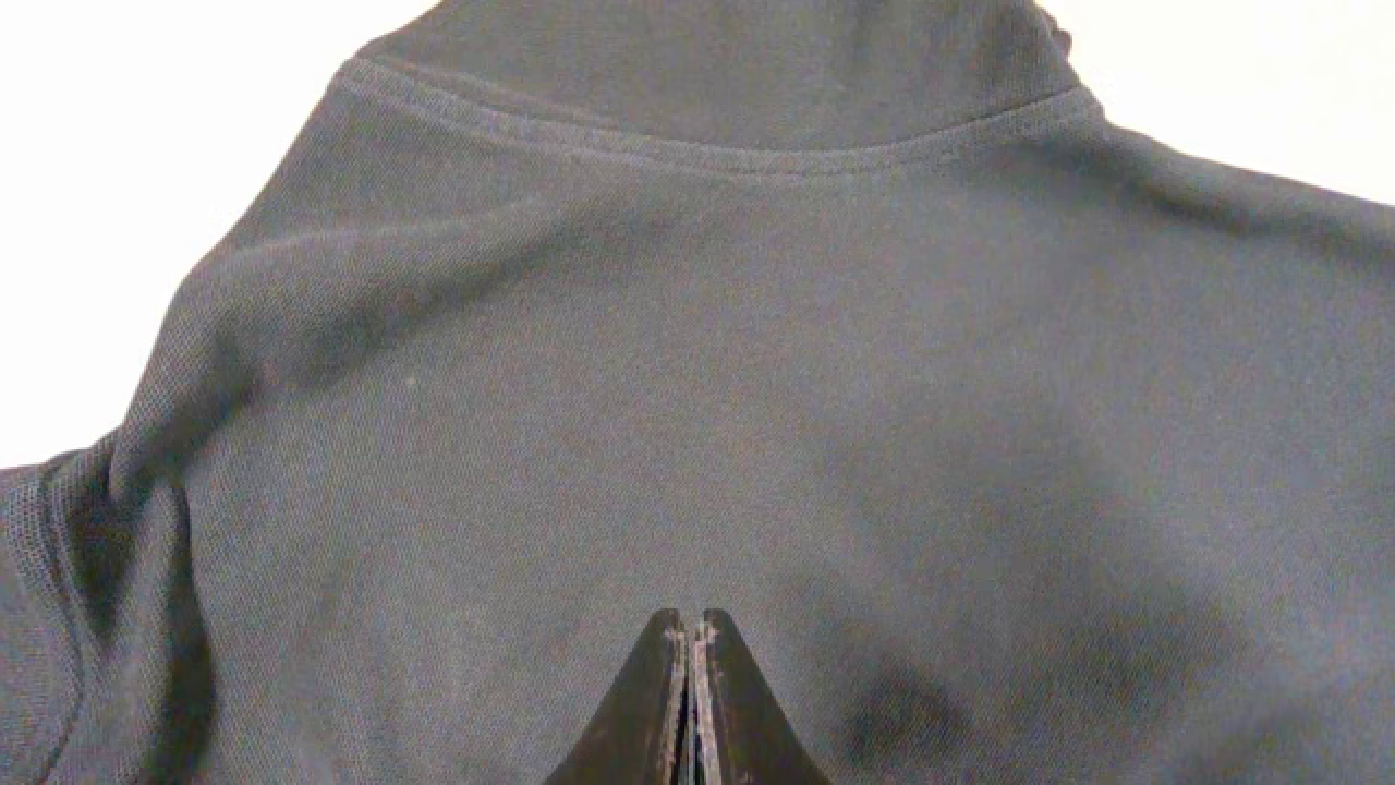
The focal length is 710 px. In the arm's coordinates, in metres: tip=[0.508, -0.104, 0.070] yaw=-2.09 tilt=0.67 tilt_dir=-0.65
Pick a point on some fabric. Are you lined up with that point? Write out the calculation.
Fabric: pixel (713, 306)
Where the gripper would land, going straight down: (661, 600)
Error right in the picture ≈ 0.012 m
Error up in the picture ≈ 0.074 m
Picture right, in the arm's axes = (cos(yaw), sin(yaw)) = (cos(-2.09), sin(-2.09)) = (-0.496, -0.868)
Picture up, in the arm's axes = (-sin(yaw), cos(yaw)) = (0.868, -0.496)
Move = error right × picture right + error up × picture up = 0.012 × (-0.496, -0.868) + 0.074 × (0.868, -0.496) = (0.058, -0.047) m
Target = tip + move = (0.508, -0.104) + (0.058, -0.047) = (0.566, -0.151) m
Distance to move = √(0.058² + (-0.047)²) = 0.075 m
Lined up (within 0.02 m)? 0.075 ≥ 0.02, so no
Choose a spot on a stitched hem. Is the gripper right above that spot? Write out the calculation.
Stitched hem: pixel (365, 77)
Where the gripper would land, going straight down: (661, 600)
Error right in the picture ≈ -0.082 m
Error up in the picture ≈ 0.133 m
Picture right, in the arm's axes = (cos(yaw), sin(yaw)) = (cos(-2.09), sin(-2.09)) = (-0.496, -0.868)
Picture up, in the arm's axes = (-sin(yaw), cos(yaw)) = (0.868, -0.496)
Move = error right × picture right + error up × picture up = -0.082 × (-0.496, -0.868) + 0.133 × (0.868, -0.496) = (0.156, 0.005) m
Target = tip + move = (0.508, -0.104) + (0.156, 0.005) = (0.664, -0.099) m
Distance to move = √(0.156² + 0.005²) = 0.156 m
Lined up (within 0.02 m)? 0.156 ≥ 0.02, so no
